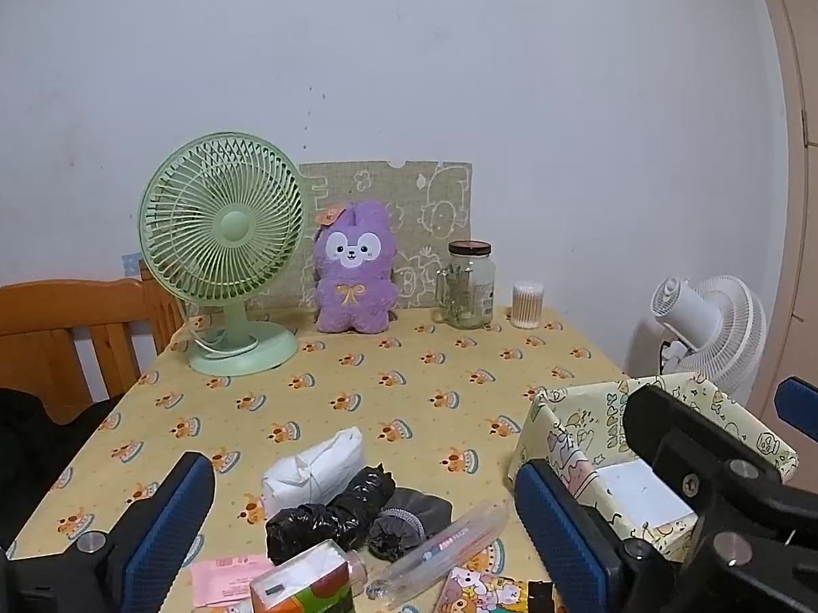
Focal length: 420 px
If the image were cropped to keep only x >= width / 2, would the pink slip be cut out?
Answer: yes
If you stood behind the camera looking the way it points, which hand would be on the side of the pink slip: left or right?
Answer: left
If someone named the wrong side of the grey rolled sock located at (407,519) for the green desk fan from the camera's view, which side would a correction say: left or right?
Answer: left
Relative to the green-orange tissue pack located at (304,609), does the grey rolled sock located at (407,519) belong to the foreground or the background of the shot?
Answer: the background
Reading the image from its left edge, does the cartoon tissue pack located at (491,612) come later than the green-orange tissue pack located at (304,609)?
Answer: yes
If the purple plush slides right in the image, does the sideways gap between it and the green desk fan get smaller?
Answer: no
